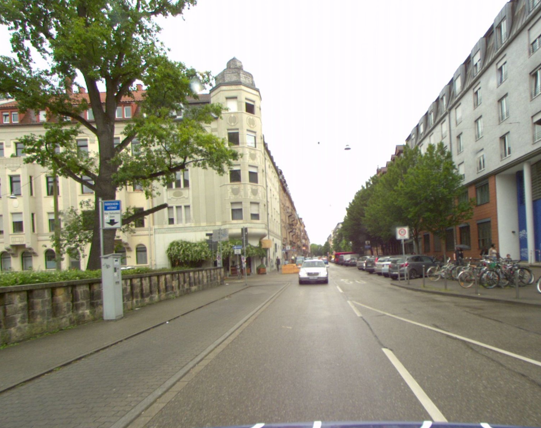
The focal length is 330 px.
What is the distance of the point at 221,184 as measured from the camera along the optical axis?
34.0 meters

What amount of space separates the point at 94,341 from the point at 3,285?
2.11m

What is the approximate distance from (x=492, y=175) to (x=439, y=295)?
17541mm

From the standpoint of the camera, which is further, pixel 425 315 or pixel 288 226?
pixel 288 226

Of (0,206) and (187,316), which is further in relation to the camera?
(0,206)

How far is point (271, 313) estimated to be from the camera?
983 cm

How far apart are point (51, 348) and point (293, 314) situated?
219 inches

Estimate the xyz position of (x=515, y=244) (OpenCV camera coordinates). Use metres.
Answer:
(18.96, 2.24, 22.60)

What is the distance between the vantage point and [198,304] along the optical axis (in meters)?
12.2

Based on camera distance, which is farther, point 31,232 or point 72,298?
point 31,232

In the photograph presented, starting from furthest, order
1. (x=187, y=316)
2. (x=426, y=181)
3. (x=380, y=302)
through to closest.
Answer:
(x=426, y=181)
(x=380, y=302)
(x=187, y=316)

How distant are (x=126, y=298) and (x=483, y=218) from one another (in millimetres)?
26765

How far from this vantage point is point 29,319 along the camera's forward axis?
7252mm

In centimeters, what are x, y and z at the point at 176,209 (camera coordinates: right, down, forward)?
(-907, -31, 3448)

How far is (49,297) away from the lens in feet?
25.9

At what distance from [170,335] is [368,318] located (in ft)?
16.3

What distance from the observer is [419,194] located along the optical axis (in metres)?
24.3

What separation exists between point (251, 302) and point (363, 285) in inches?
329

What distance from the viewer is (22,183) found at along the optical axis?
36.2 meters

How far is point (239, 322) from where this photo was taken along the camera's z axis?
848 cm

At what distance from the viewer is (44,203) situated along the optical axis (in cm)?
3650

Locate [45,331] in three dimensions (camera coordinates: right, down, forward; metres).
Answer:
(-4.80, 2.59, 7.58)

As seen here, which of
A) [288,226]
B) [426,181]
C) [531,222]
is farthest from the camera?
[288,226]
